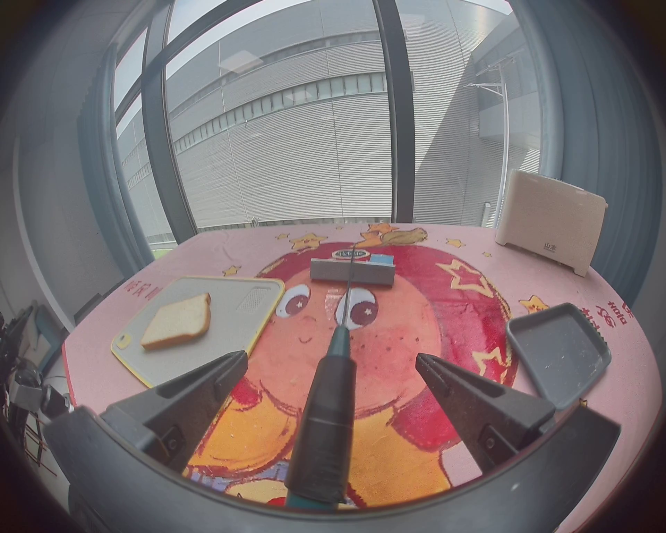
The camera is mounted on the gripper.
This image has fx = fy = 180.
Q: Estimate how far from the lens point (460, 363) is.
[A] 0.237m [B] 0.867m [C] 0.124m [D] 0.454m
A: C
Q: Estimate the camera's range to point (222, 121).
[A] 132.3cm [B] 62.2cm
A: B
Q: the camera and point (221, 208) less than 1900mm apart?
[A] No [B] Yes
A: B
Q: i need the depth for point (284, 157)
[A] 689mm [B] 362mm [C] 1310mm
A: A
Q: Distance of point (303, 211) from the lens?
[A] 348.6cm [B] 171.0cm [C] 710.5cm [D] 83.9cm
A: D
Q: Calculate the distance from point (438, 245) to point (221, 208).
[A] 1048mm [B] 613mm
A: A
